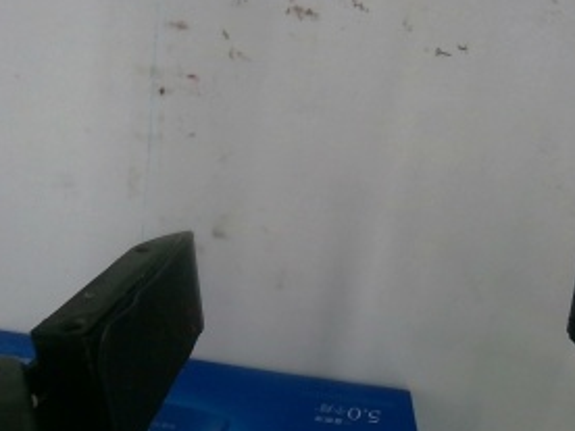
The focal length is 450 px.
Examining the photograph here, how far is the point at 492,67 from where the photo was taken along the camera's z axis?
206mm

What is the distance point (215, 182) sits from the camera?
0.24m

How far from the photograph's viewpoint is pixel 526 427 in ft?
0.80

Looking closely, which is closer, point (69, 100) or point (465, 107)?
point (465, 107)

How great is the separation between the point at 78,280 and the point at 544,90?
26.1cm

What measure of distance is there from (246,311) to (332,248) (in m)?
0.06

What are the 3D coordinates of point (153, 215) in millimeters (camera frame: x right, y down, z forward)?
(-69, 0, 246)

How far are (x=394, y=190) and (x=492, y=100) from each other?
0.209 ft

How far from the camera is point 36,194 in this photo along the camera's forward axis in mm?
252

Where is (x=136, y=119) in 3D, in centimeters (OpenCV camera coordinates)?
(-7.4, -4.8, 23.6)

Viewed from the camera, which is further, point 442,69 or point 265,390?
point 265,390

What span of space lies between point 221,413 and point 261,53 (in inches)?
6.84

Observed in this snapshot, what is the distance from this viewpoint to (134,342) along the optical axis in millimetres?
73

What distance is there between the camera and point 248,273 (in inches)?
9.67

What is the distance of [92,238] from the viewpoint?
25.4cm

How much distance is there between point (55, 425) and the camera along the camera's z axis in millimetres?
65

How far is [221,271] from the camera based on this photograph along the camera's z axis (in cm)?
24.8

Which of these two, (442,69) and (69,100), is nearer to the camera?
(442,69)

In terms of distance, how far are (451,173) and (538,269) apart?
0.07m

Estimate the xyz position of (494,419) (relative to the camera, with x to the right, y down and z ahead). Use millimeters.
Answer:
(119, 118, 246)

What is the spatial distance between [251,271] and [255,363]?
55mm
